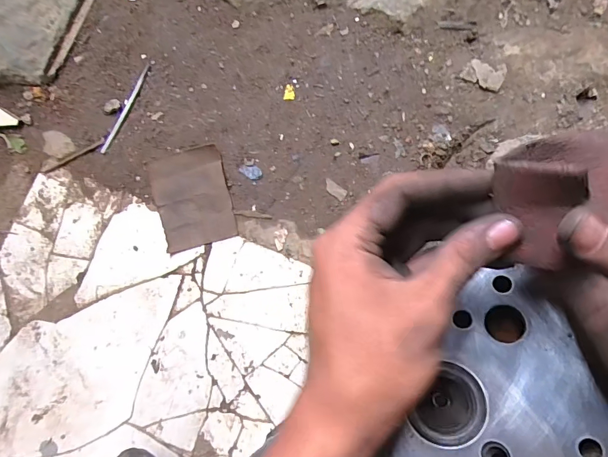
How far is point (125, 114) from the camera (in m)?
0.43
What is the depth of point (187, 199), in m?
0.41
